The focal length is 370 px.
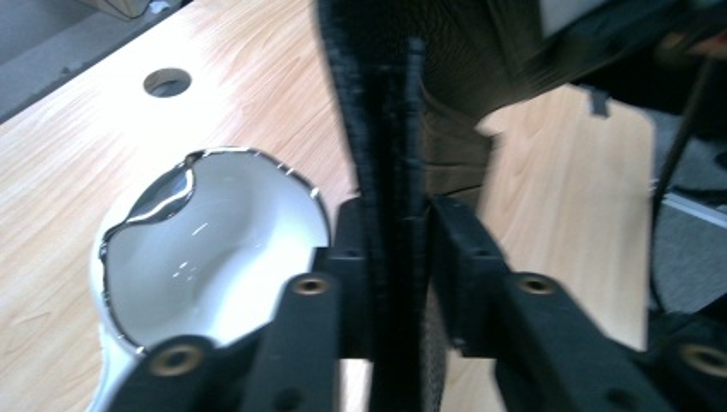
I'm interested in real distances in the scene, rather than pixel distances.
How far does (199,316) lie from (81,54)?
4.385ft

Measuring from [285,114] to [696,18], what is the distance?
0.331 metres

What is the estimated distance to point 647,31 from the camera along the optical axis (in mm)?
134

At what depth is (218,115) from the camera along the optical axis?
382 mm

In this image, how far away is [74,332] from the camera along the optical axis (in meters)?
0.260

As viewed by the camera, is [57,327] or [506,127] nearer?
[57,327]

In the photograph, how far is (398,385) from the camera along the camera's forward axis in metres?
0.088

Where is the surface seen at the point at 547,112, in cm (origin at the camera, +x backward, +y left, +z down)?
(-43.5, -21.6, -11.0)

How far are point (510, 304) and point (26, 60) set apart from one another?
5.183ft

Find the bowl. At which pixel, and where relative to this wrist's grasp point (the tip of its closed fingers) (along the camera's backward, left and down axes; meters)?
(213, 249), offset (-0.161, 0.121, 0.025)

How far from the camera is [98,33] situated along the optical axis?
123.8 centimetres

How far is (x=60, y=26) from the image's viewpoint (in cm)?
123.6

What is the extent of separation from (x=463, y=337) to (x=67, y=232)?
1.122ft

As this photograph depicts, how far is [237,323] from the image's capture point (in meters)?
0.258

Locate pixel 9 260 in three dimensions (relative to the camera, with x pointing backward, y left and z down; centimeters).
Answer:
(-28.3, 27.2, 4.1)

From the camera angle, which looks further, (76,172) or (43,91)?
(43,91)

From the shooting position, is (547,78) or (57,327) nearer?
(547,78)

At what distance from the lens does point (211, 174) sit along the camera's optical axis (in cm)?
23.7
